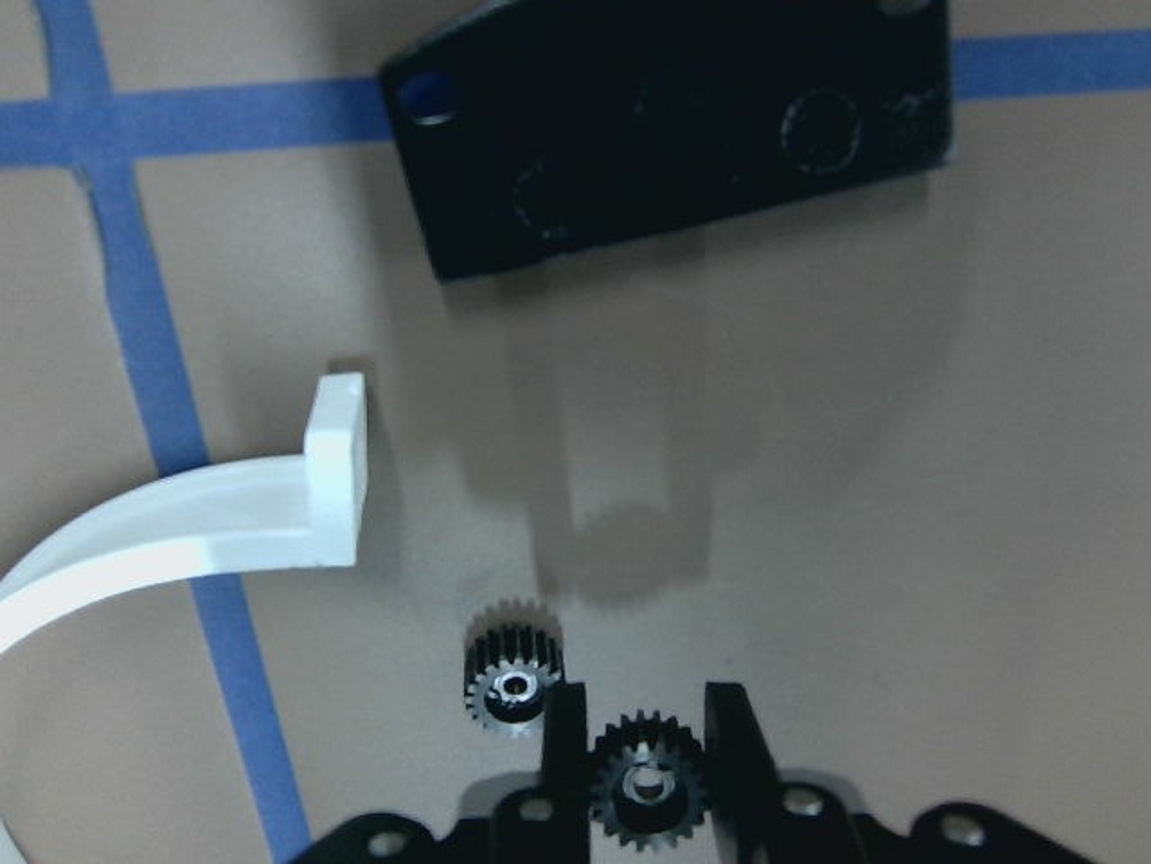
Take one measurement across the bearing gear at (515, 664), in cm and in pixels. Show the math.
Physical size ~ 2.3 cm
Endpoints: (488, 727), (532, 627)
Size in pixels = sqrt((532 - 488)**2 + (727 - 627)**2) = 109 px
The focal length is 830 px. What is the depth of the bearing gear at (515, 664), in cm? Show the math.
Depth = focal length * physical size / size in pixels = 830 * 2.3 / 109 = 17.5 cm
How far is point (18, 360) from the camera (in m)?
0.14
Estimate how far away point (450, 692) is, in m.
0.18
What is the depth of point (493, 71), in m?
0.13
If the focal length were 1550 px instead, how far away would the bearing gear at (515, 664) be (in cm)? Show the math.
Depth = focal length * physical size / size in pixels = 1550 * 2.3 / 109 = 32.7 cm
